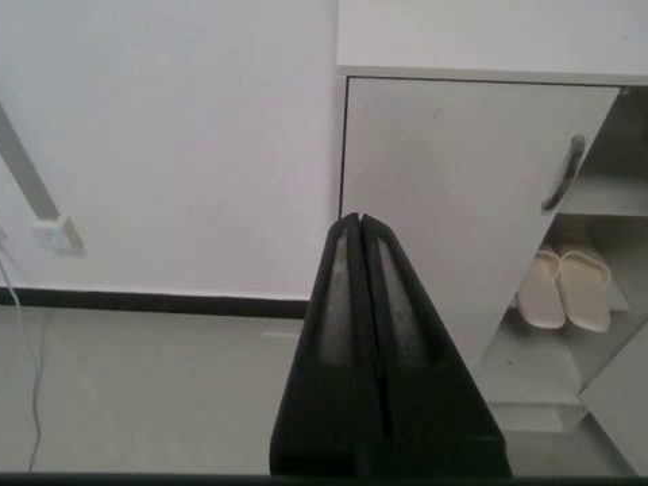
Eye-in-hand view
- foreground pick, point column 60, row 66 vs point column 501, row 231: Point column 501, row 231
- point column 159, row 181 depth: 73.8 centimetres
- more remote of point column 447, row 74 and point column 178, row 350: Point column 178, row 350
